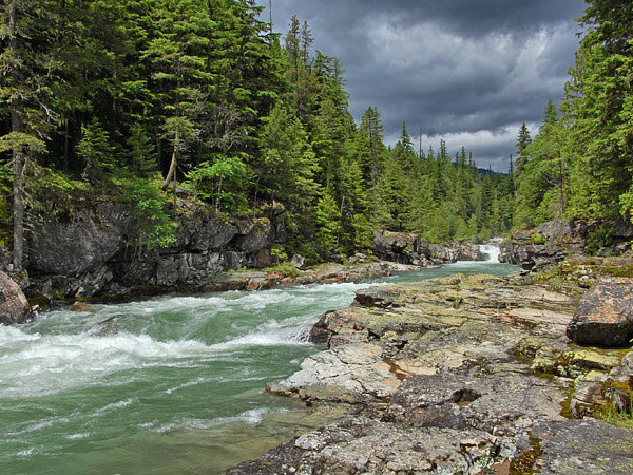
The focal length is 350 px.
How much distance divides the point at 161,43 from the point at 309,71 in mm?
35731

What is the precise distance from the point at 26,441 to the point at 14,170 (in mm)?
13211

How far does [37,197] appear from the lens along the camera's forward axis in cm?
1595

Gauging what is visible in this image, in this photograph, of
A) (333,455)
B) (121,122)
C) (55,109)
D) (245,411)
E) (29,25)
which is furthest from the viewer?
(121,122)

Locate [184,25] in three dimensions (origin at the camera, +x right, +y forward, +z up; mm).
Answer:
(-8909, 23449, 14228)

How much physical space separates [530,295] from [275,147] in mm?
21249

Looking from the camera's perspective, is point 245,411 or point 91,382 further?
point 91,382

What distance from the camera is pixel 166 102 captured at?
26.2m

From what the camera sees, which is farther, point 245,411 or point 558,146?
point 558,146

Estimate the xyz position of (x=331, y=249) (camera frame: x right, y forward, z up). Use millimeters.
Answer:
(1706, 39431, -1351)

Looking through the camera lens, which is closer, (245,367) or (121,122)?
(245,367)

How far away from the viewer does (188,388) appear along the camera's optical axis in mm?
7950

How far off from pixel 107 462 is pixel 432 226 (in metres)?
63.9

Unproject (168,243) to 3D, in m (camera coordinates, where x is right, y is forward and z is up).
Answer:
(-8.51, 20.01, -0.33)

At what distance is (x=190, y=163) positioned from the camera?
1081 inches

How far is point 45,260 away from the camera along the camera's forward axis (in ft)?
53.9

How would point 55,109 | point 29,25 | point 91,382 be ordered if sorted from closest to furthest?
point 91,382 → point 29,25 → point 55,109

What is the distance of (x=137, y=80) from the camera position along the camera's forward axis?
2399cm

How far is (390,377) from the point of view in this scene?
7564 millimetres

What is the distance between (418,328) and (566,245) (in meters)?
21.8

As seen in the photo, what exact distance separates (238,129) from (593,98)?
2297cm

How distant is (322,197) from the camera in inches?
1600

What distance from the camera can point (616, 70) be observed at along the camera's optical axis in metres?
17.0
